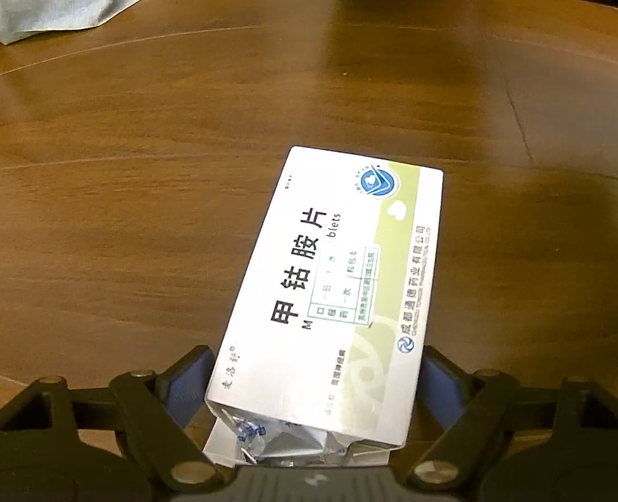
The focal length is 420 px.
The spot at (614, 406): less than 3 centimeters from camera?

No.

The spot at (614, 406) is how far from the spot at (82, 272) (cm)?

Approximately 23.3 centimeters.

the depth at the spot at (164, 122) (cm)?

Approximately 25.3 centimeters.

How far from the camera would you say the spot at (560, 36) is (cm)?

Approximately 29.0 centimeters.

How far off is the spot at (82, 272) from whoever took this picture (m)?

Approximately 0.202 meters.

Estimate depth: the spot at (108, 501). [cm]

Approximately 5.0 centimeters.

